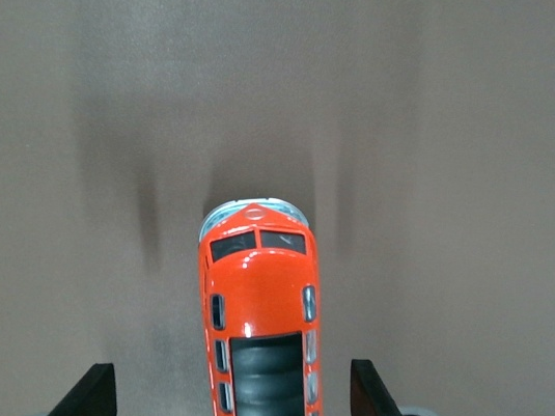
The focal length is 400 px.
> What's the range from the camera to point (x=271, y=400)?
approximately 153mm
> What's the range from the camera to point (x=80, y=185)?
approximately 179mm
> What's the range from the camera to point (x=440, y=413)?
approximately 228mm
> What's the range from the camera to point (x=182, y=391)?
approximately 205mm
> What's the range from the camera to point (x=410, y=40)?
approximately 186mm
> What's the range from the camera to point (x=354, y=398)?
approximately 144mm
